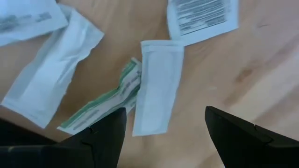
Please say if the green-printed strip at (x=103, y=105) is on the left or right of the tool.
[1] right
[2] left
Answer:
2
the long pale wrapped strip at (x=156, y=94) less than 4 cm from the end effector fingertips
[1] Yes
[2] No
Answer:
1
